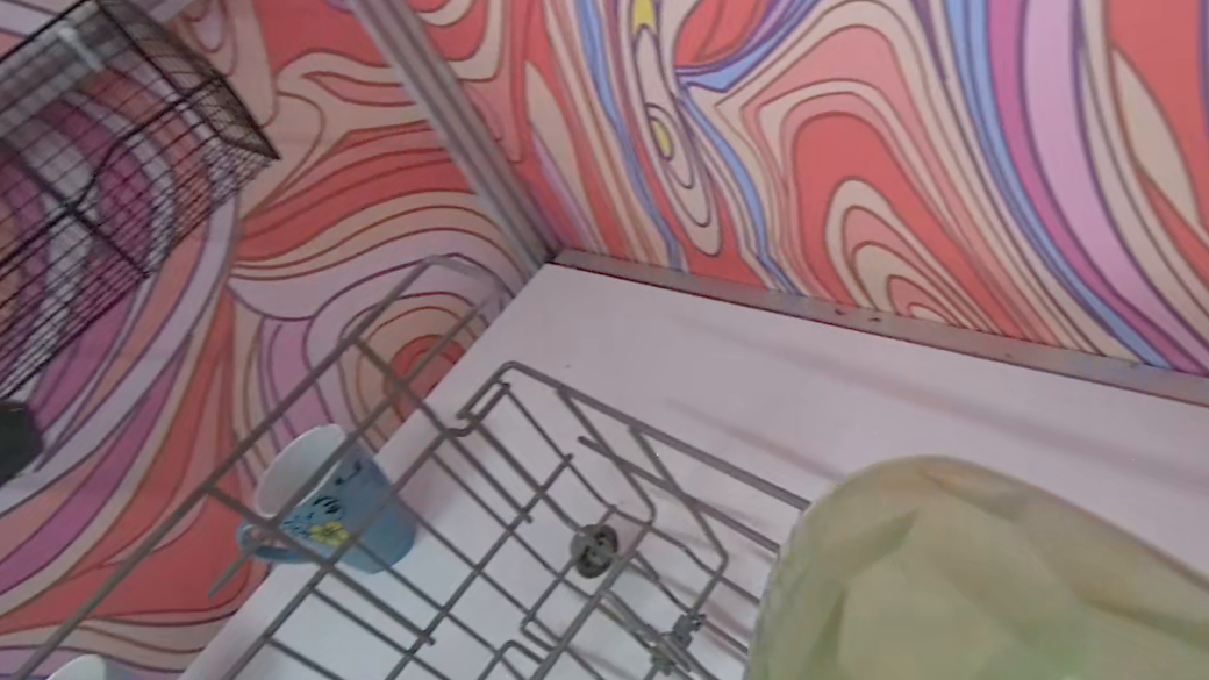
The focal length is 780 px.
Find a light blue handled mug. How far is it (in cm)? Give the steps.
Pixel: (351, 503)
Edge pixels: (271, 466), (372, 571)
Apparent span = sqrt((372 - 271)**2 + (571 - 466)**2) = 146 px
True span ~ 11.2 cm
Distance from the camera = focal length * true span / apparent span = 780 * 11.2 / 146 = 59.8 cm
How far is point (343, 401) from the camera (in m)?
0.795
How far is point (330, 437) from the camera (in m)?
0.637
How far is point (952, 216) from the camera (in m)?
0.530
